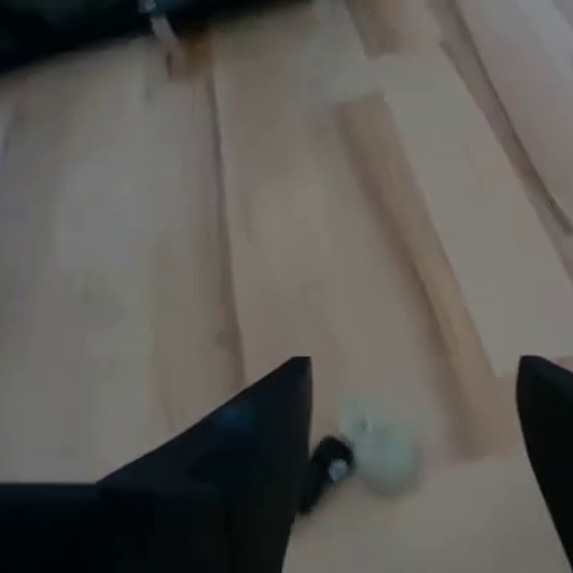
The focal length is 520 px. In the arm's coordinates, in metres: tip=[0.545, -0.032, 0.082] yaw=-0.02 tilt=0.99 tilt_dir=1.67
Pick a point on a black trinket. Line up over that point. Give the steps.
Black trinket: pixel (327, 462)
Spot straight below the gripper: (432, 482)
Gap right in the image ~ -0.034 m
Gap up in the image ~ 0.005 m
Image right, in the arm's axes = (cos(yaw), sin(yaw)) = (cos(-0.02), sin(-0.02)) = (1.000, -0.020)
Image up, in the arm's axes = (-sin(yaw), cos(yaw)) = (0.020, 1.000)
Move = gap right * image right + gap up * image up = -0.034 * (1.000, -0.020) + 0.005 * (0.020, 1.000) = (-0.034, 0.006) m
Goal = tip + move = (0.545, -0.032) + (-0.034, 0.006) = (0.511, -0.026) m
Distance to move = sqrt((-0.034)**2 + 0.006**2) = 0.035 m
Already lined up (within 0.02 m)? 0.035 >= 0.02, so no
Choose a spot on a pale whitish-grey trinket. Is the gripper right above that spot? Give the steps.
Pale whitish-grey trinket: pixel (382, 449)
Spot straight below the gripper: (432, 482)
Gap right in the image ~ -0.014 m
Gap up in the image ~ 0.007 m
Image right, in the arm's axes = (cos(yaw), sin(yaw)) = (cos(-0.02), sin(-0.02)) = (1.000, -0.020)
Image up, in the arm's axes = (-sin(yaw), cos(yaw)) = (0.020, 1.000)
Move = gap right * image right + gap up * image up = -0.014 * (1.000, -0.020) + 0.007 * (0.020, 1.000) = (-0.014, 0.007) m
Goal = tip + move = (0.545, -0.032) + (-0.014, 0.007) = (0.531, -0.025) m
Distance to move = sqrt((-0.014)**2 + 0.007**2) = 0.016 m
Lined up (within 0.02 m)? 0.016 < 0.02, so yes
